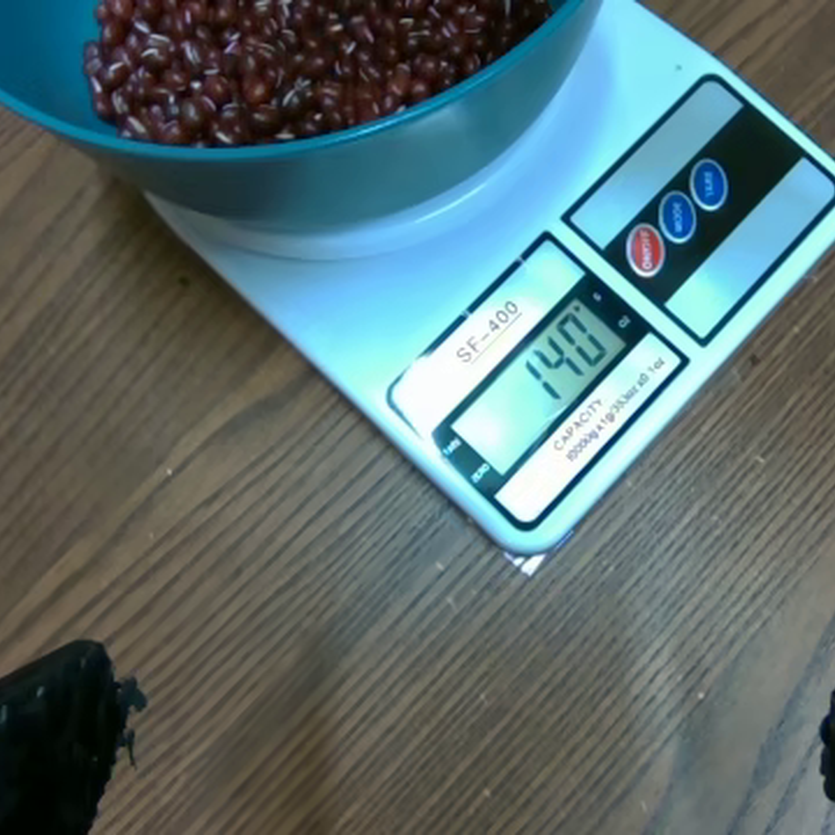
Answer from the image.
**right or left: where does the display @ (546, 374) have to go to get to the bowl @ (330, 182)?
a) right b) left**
b

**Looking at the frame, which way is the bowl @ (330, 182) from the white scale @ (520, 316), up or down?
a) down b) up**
b

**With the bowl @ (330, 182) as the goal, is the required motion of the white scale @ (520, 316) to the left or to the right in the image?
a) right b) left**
b

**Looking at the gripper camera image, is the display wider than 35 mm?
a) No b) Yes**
a

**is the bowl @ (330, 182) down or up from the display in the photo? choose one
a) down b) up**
b

